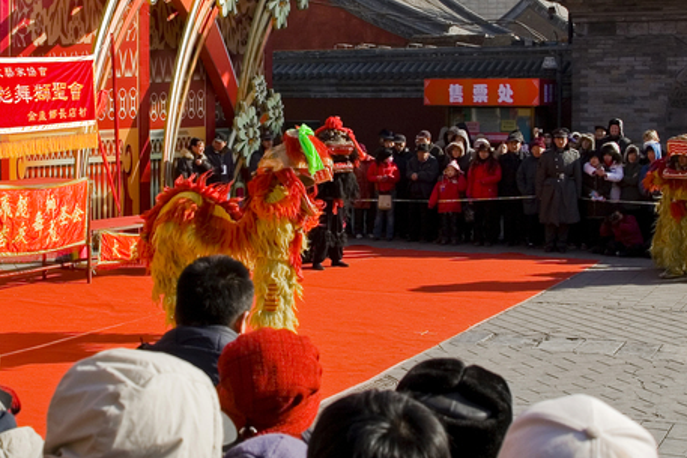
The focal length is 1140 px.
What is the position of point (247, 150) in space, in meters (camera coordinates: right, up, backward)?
(-1.32, 1.07, -15.50)

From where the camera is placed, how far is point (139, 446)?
2.19m

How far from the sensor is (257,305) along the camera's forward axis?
755 centimetres

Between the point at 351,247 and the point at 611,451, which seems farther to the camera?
the point at 351,247

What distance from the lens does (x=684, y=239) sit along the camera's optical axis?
1164cm

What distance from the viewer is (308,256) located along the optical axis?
12.9 meters

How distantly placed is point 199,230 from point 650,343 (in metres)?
3.35

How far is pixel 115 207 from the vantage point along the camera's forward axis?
515 inches

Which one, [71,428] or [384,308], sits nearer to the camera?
[71,428]

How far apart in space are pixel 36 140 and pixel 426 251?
5.57 m

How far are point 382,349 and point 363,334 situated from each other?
0.58 metres

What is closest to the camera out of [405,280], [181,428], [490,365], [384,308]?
[181,428]

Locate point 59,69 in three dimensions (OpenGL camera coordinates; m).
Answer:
(-2.73, 1.53, -10.72)

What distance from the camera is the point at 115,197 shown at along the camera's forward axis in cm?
1302

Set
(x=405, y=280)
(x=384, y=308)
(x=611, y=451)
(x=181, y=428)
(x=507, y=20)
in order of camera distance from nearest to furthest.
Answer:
1. (x=611, y=451)
2. (x=181, y=428)
3. (x=384, y=308)
4. (x=405, y=280)
5. (x=507, y=20)

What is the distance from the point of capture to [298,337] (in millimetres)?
3354

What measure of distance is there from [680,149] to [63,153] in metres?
6.39

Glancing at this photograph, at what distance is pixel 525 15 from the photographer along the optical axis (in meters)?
34.3

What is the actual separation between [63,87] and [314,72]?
12405mm

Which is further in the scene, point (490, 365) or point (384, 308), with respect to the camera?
point (384, 308)

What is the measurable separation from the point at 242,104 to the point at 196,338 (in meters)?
11.5

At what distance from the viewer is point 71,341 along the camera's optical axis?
8.22 metres

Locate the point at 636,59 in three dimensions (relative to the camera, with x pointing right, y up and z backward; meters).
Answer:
(5.24, 3.06, -20.79)
